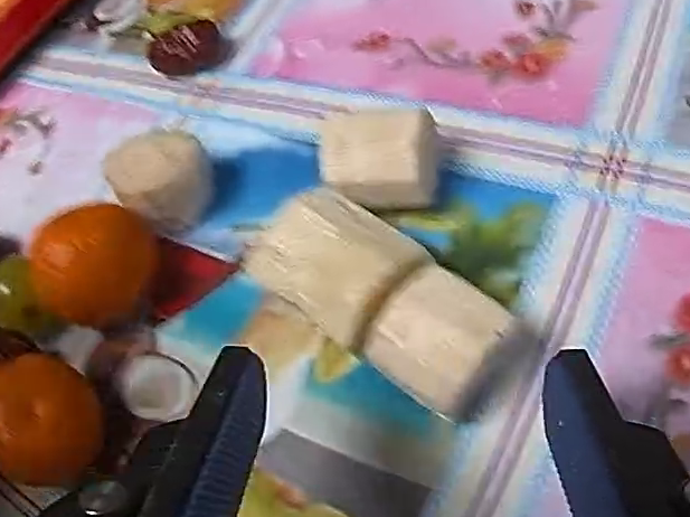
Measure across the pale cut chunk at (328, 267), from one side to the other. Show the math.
Real size ≈ 2.7 cm
Opposite edges: (299, 307), (370, 214)
Apparent size = √((370 − 299)² + (307 − 214)²) = 117 px
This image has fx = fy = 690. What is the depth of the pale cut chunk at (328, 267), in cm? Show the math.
Distance from the camera = focal length × real size / apparent size = 690 × 2.7 / 117 = 15.9 cm
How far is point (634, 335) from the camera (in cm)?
15.0
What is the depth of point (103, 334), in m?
0.184
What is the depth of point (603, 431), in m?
0.092
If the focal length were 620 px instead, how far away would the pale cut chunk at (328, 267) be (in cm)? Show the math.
Distance from the camera = focal length × real size / apparent size = 620 × 2.7 / 117 = 14.3 cm
